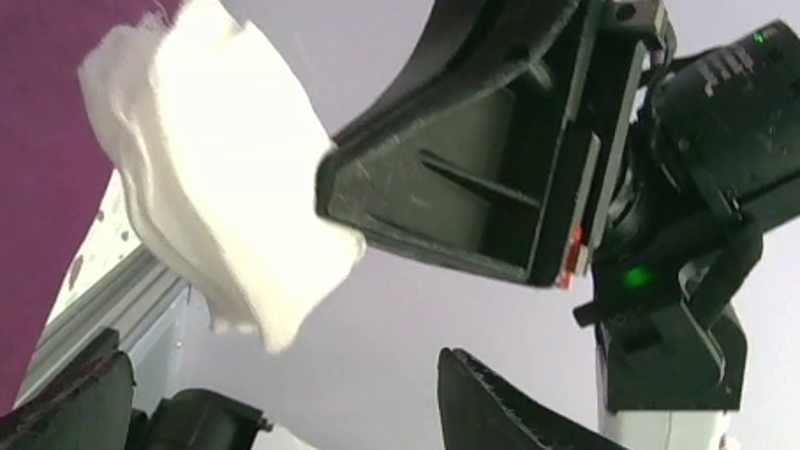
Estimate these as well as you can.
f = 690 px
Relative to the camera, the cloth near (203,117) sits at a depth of 12.8 centimetres.
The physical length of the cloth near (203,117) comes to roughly 7.2 centimetres.
